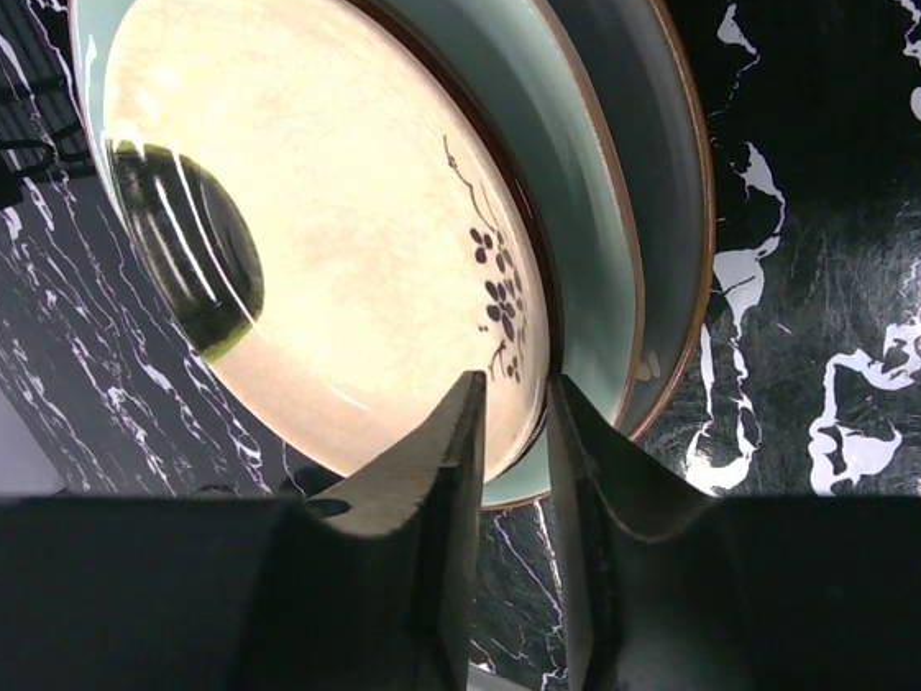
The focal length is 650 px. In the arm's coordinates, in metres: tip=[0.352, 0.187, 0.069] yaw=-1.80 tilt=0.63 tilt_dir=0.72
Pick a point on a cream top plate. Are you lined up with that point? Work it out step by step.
Cream top plate: at (261, 92)
Going straight down, the gripper lands at: (523, 379)
Offset right in the image ≈ -0.074 m
Offset up in the image ≈ 0.059 m
Image right, in the arm's axes = (cos(yaw), sin(yaw)) = (cos(-1.80), sin(-1.80)) = (-0.227, -0.974)
Image up, in the arm's axes = (-sin(yaw), cos(yaw)) = (0.974, -0.227)
Move = offset right × image right + offset up × image up = -0.074 × (-0.227, -0.974) + 0.059 × (0.974, -0.227) = (0.074, 0.059) m
Target = tip + move = (0.352, 0.187) + (0.074, 0.059) = (0.426, 0.246) m
Length of the move = √(0.074² + 0.059²) = 0.095 m
Lined up (within 0.02 m)? 0.095 ≥ 0.02, so no
